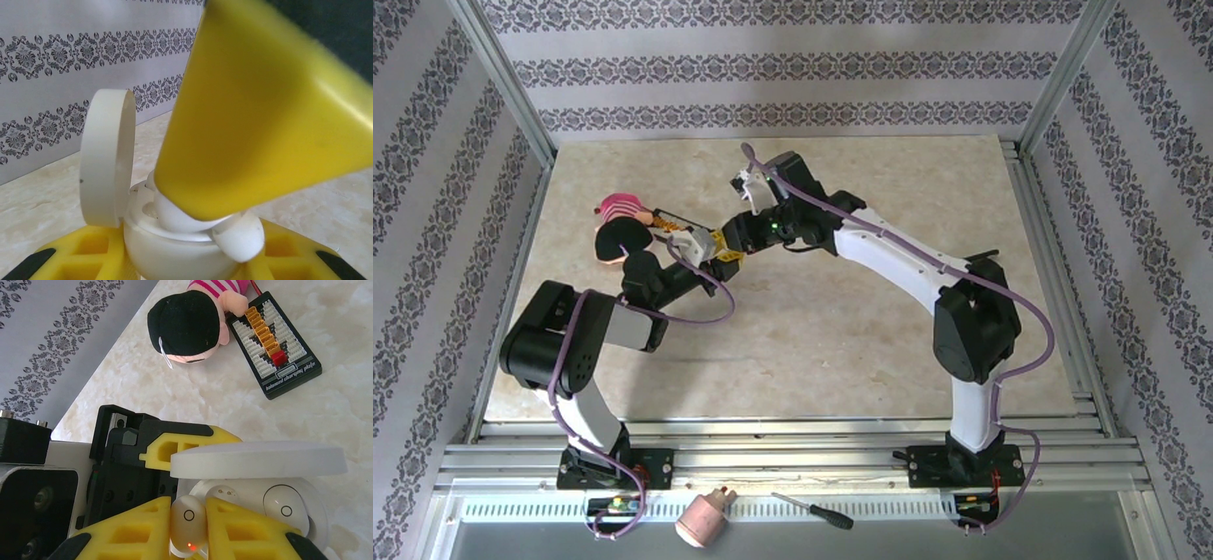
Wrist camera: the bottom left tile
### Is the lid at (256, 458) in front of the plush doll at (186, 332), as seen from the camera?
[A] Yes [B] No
[A] Yes

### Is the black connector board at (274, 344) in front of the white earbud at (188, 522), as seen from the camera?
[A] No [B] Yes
[A] No

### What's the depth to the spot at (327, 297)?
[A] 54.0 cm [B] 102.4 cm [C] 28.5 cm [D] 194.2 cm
[C] 28.5 cm

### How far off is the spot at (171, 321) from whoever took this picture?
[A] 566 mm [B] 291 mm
[B] 291 mm

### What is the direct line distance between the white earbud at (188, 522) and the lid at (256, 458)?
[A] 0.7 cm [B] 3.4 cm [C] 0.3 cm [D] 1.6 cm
[B] 3.4 cm

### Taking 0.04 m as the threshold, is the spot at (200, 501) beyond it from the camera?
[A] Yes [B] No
[A] Yes

